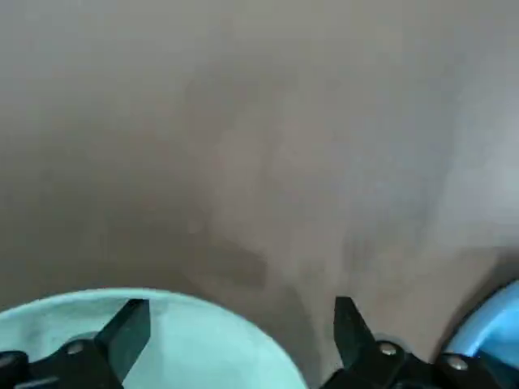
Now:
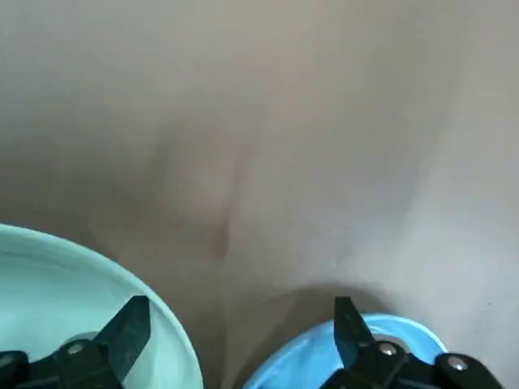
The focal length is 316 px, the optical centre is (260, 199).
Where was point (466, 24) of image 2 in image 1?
out of view
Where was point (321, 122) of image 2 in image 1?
[404, 16]
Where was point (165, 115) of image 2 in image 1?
[228, 38]
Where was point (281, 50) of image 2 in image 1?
out of view
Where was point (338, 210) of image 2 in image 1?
[432, 121]
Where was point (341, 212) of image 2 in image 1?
[436, 123]
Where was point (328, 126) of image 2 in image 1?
[413, 20]
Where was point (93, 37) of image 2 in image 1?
out of view
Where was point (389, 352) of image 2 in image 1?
on the gripper
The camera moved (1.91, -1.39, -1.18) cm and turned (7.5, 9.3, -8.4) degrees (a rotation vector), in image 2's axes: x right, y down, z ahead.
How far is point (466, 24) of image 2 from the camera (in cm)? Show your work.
Same point in image 1: out of view, so can't triangulate
Estimated depth ≈ 21.6 cm
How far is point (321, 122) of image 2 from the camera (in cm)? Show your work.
Same point in image 1: (404, 16)
Lens distortion: small
With the camera's turn undone = (404, 16) rotated by (-7.5, -9.3, 8.4) degrees = (359, 93)
Parallax in x = 359 − 321 = 38 px
Pixels from centre = 359 − 260 = 99 px
Depth = (focal length × move right − pixels from centre × move ahead) / parallax = (316 × 1.91 − 99 × (-1.18)) / 38 = (603.56 − (-116.82)) / 38 = 720.38 / 38 = 19.0 cm
